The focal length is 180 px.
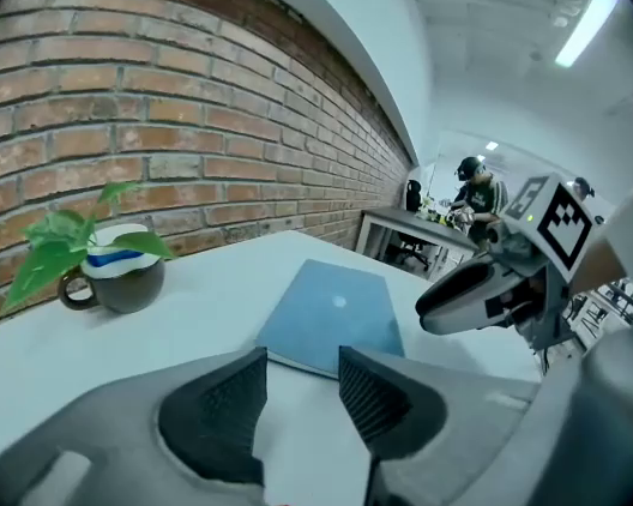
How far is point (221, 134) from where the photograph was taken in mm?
352

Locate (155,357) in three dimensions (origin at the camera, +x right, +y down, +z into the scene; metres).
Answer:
(-0.146, 0.095, 0.115)

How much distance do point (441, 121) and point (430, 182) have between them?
1.238 m

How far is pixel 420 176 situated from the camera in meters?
2.613

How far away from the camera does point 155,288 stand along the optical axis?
0.562 feet

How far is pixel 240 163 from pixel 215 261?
0.283m

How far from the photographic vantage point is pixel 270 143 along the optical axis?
0.476 m

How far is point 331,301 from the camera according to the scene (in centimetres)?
23.8

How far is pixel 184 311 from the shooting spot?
0.579 feet

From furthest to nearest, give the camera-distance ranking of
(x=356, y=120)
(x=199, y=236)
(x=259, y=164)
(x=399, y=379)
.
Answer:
(x=356, y=120)
(x=259, y=164)
(x=199, y=236)
(x=399, y=379)

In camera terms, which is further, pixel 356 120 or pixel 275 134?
pixel 356 120

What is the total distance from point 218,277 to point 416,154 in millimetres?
2354

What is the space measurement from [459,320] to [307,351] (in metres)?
0.147

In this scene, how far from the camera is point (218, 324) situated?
0.173 metres

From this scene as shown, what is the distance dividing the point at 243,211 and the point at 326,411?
49.3 cm

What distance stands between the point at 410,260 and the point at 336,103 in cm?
264.4

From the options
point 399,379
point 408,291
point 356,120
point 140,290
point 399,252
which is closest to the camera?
point 399,379

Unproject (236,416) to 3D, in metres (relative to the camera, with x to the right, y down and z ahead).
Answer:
(-0.040, 0.085, 0.069)

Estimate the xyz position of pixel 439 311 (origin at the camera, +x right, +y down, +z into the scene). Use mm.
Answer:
(118, 55, 152)

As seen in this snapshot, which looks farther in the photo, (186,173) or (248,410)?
(186,173)

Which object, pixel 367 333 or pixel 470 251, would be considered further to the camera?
pixel 470 251

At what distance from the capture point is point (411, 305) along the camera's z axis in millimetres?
268

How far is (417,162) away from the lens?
220.6cm
